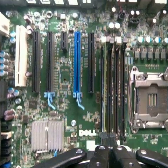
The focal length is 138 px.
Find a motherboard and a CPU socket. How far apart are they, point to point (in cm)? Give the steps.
Motherboard: pixel (66, 116), depth ≈ 20.9 cm
CPU socket: pixel (152, 99), depth ≈ 21.4 cm
Difference across the image ≈ 13.4 cm
Depth difference = 21.4 − 20.9 = 0.5 cm
Total distance = √(difference across the image² + depth difference²) = √(13.4² + 0.5²) = 13.4 cm
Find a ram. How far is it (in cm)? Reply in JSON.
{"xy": [105, 88], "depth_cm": 21.1}
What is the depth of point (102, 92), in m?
0.211
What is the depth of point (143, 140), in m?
0.214
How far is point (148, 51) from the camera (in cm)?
21.8
